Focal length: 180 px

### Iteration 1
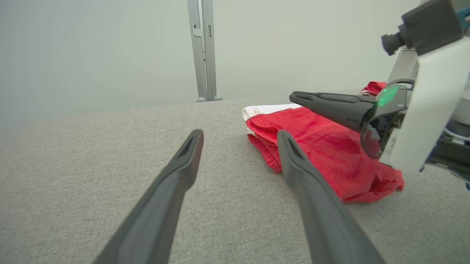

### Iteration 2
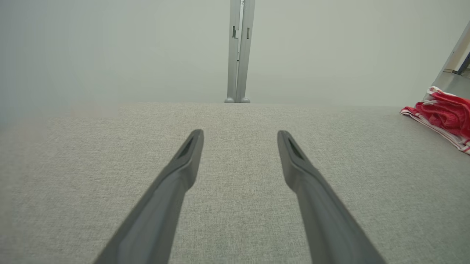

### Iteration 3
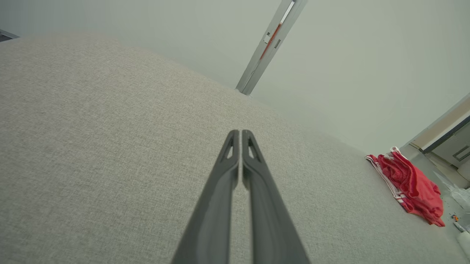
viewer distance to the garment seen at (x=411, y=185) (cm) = 41.8
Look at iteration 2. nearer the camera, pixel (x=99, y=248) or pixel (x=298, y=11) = pixel (x=99, y=248)
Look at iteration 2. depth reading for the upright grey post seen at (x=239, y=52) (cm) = 65.4
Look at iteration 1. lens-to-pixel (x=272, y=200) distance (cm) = 19.5
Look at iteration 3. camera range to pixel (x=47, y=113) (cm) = 19.6
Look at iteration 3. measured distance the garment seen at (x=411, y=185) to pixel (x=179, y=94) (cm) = 58.3
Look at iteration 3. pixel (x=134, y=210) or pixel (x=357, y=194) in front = pixel (x=134, y=210)
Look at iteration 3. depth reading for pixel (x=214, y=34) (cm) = 68.7
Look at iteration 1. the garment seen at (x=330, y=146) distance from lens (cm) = 21.7
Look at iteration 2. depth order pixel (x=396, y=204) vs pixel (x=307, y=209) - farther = pixel (x=396, y=204)
